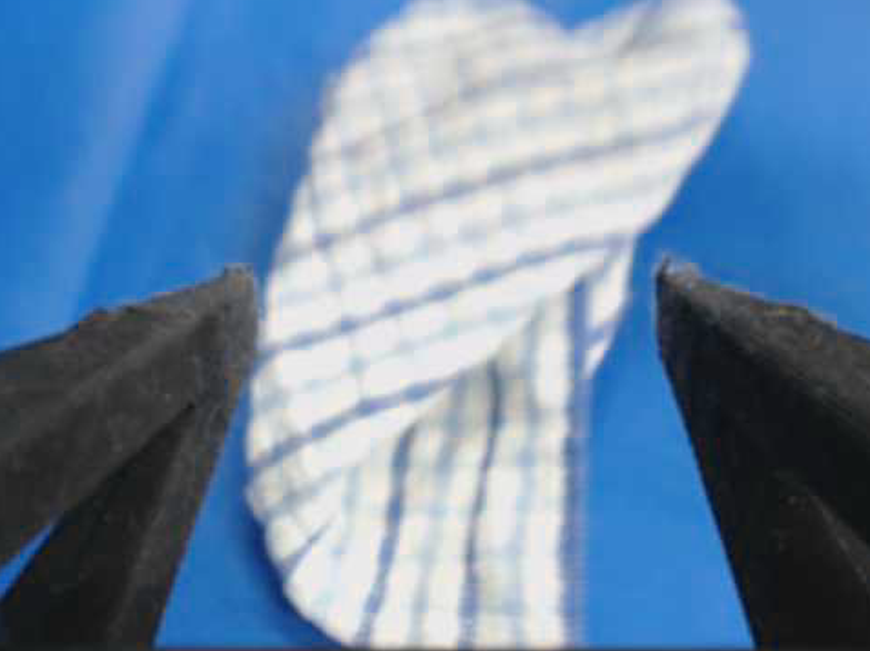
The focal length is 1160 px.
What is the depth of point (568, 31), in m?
0.391
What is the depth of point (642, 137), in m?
0.349
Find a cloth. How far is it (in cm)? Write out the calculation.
Position in the image: (497, 154)
Opposite edges: (281, 242), (609, 337)
Span in pixels = √((609 − 281)² + (337 − 242)²) = 341 px
Real span ≈ 9.7 cm
Distance from the camera = focal length × real span ÷ span in pixels = 1160 × 9.7 ÷ 341 = 33.0 cm
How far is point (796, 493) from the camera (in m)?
0.132
